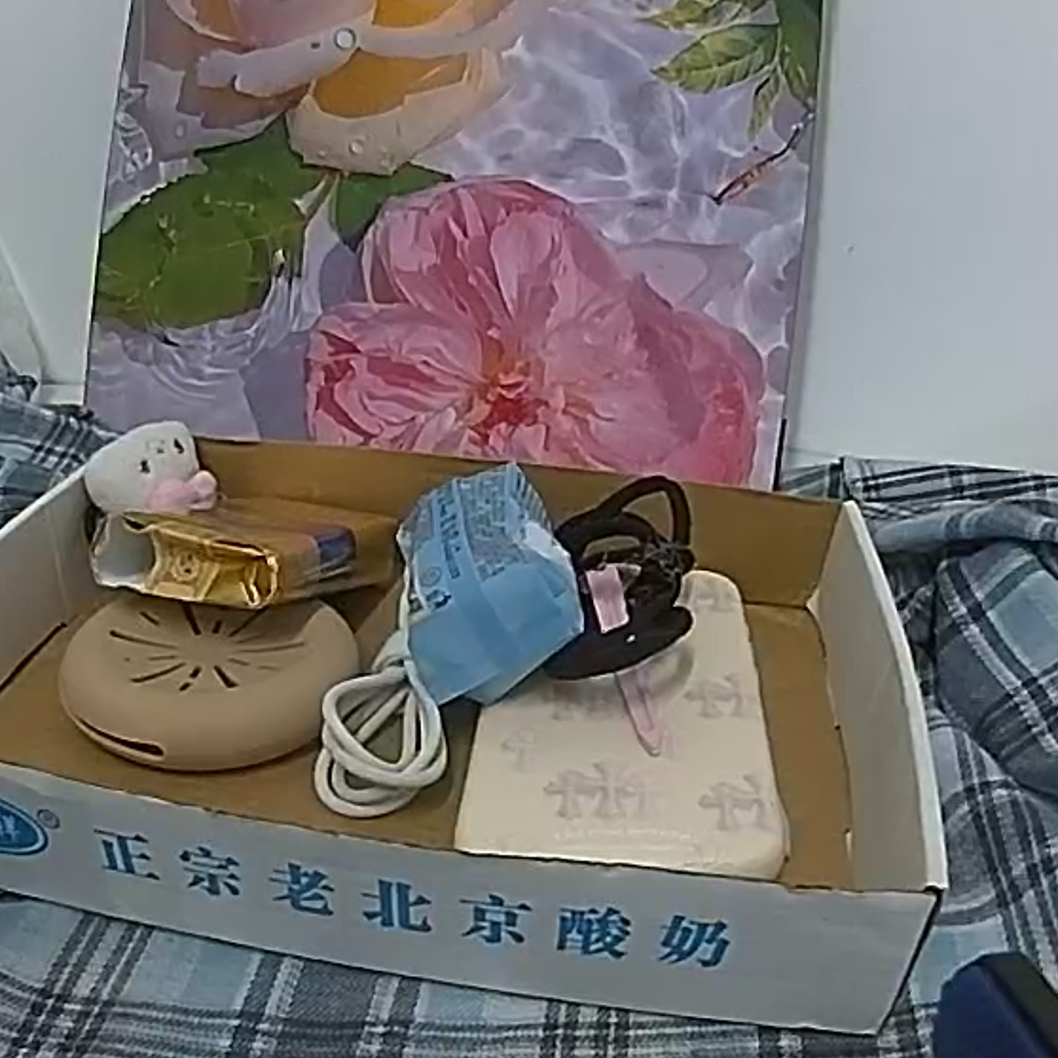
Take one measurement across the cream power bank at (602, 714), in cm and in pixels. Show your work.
Physical size: about 6.9 cm
Endpoints: (493, 704), (767, 730)
Size in the image = sqrt((767 - 493)^2 + (730 - 704)^2) = 275 px
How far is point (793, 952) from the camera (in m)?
0.20
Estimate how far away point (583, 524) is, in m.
0.33
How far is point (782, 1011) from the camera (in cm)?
21.2
